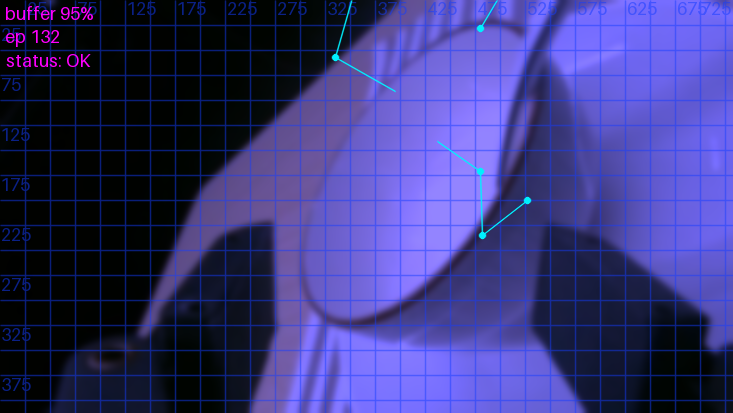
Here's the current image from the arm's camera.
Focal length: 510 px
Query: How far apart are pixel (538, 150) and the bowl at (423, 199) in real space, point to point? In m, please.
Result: Roughly 0.090 metres.
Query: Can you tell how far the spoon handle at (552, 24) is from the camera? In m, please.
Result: Roughly 0.122 metres.
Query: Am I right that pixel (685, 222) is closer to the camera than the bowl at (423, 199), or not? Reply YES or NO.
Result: YES.
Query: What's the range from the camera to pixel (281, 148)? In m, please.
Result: Roughly 0.575 metres.
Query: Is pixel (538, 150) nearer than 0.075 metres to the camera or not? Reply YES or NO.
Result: NO.
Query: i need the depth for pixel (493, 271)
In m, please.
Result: Roughly 0.136 metres.
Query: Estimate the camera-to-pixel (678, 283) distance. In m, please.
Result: Roughly 0.149 metres.
